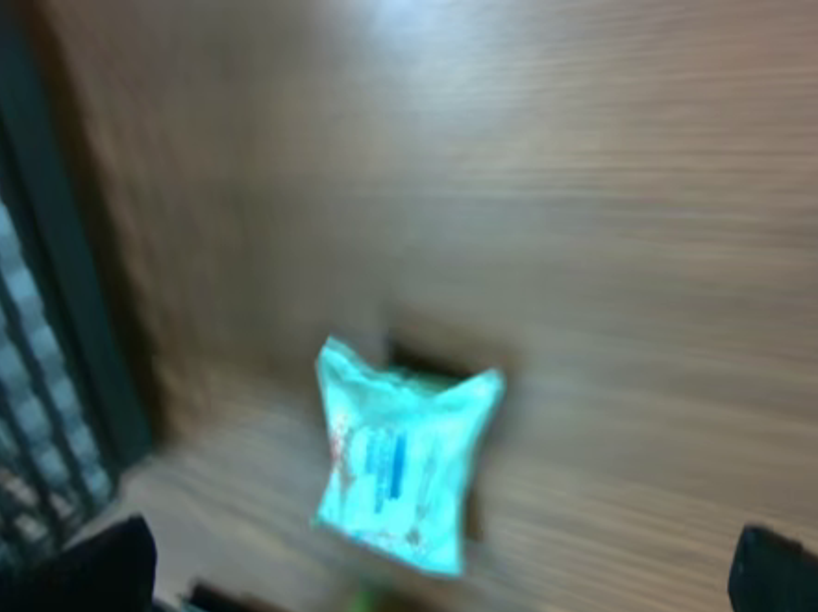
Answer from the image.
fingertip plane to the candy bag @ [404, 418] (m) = 0.138
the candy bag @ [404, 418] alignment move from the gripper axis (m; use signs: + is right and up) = [-0.016, -0.064]
